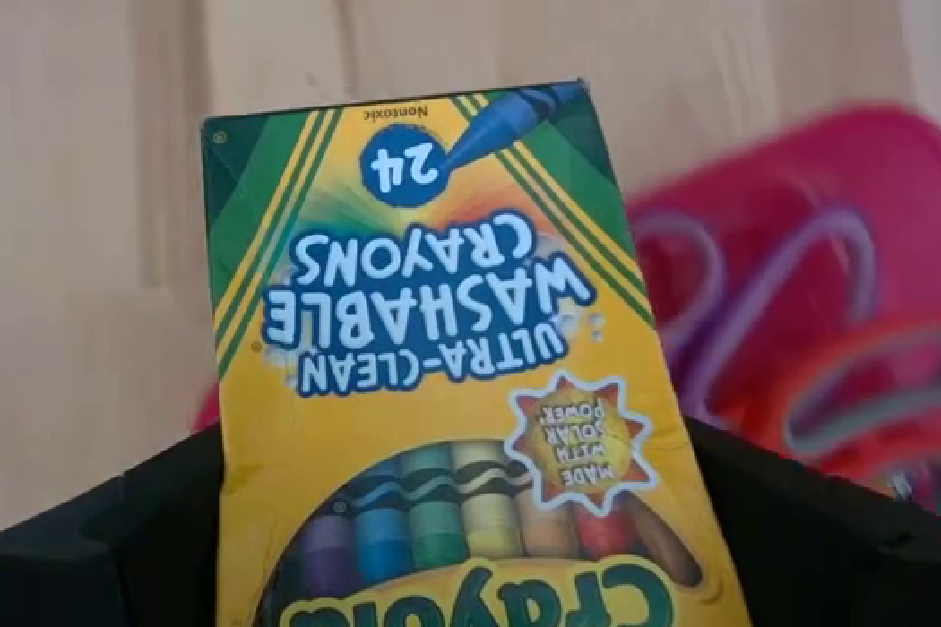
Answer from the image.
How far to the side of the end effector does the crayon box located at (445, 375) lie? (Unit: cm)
left: 0.3 centimeters
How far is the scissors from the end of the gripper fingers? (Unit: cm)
12.1 centimeters
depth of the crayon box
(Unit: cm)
8.6 centimeters
